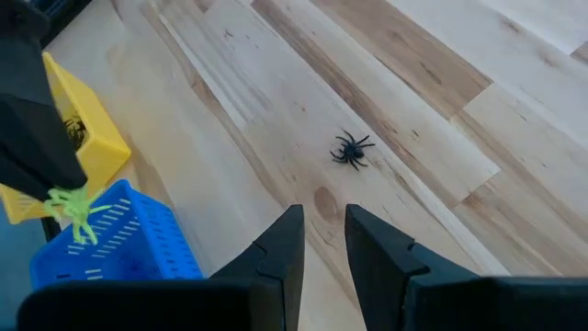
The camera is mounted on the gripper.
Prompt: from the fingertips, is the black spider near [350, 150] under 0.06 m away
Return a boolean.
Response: false

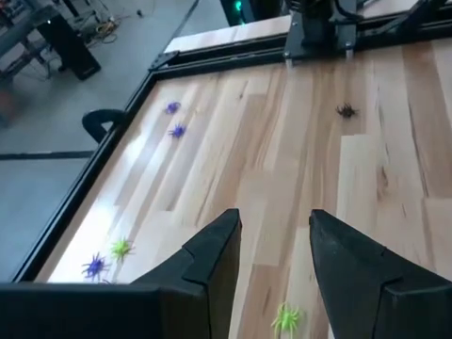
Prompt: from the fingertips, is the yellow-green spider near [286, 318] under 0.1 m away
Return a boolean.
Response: false

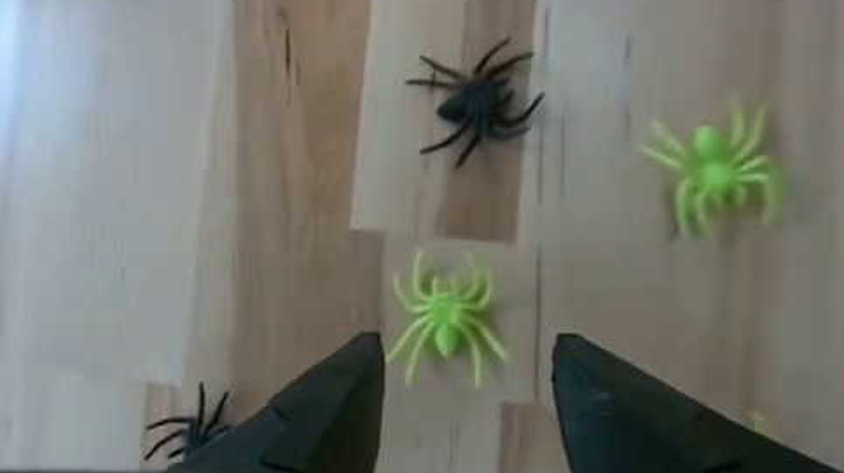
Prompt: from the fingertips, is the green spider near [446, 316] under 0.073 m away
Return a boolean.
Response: true

